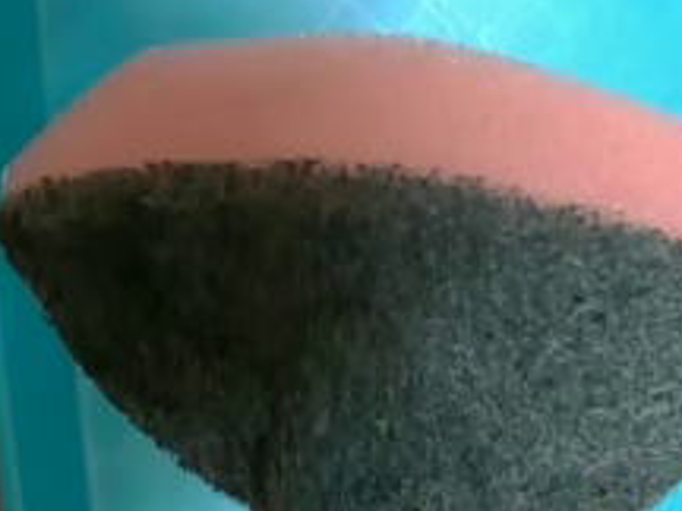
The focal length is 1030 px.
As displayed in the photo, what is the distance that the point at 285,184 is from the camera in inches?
2.47

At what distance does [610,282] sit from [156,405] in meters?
0.032

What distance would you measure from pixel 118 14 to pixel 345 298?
0.470 ft

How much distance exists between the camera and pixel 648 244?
6.3 centimetres

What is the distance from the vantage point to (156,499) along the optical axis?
0.218 meters

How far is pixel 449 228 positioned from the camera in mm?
62

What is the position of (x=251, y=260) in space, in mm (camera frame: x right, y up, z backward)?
(-6, 0, -65)

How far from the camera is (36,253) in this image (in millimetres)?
72

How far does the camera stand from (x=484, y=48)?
0.204m

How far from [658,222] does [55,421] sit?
0.539 feet

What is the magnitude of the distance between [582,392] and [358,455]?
0.015 meters

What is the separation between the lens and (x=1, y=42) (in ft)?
0.601

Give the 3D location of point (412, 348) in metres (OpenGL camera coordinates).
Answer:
(0.005, -0.006, -0.065)

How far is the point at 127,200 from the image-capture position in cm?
6.6

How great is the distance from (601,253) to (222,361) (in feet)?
0.083

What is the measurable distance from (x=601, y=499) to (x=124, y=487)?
16.1cm

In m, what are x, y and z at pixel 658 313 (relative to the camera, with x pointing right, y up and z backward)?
(0.020, -0.004, -0.065)

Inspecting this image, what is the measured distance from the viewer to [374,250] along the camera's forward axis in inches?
2.48
